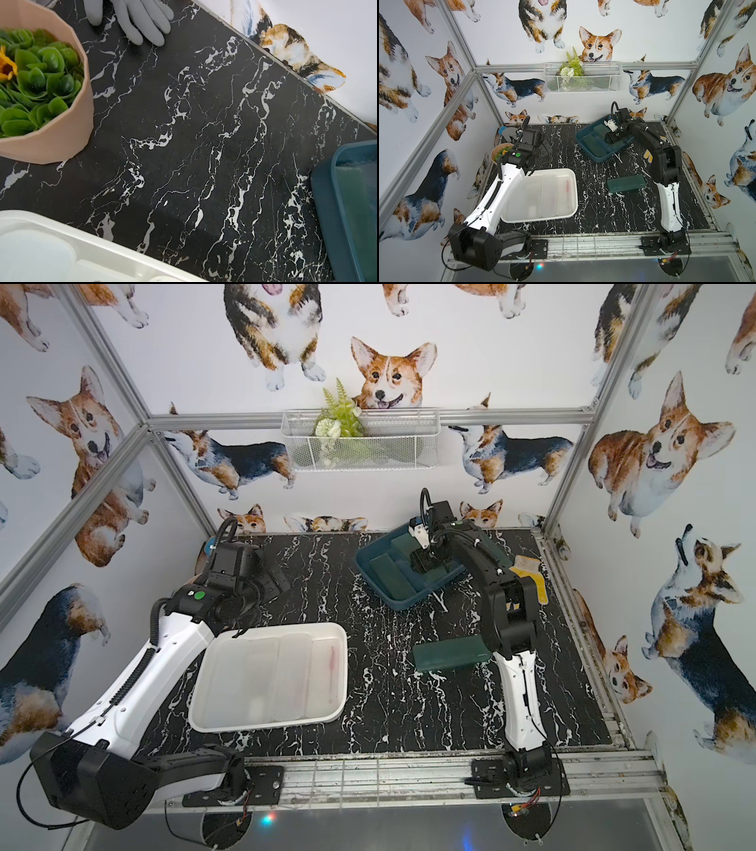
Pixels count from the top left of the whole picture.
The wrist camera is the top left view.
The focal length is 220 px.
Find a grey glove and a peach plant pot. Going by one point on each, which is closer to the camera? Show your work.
Grey glove: pixel (130, 8), depth ≈ 35.4 cm
Peach plant pot: pixel (8, 80), depth ≈ 18.3 cm
Depths: 18.3 < 35.4
Closer: peach plant pot
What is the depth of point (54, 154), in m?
0.253
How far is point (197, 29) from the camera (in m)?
0.412
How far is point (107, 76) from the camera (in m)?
0.338
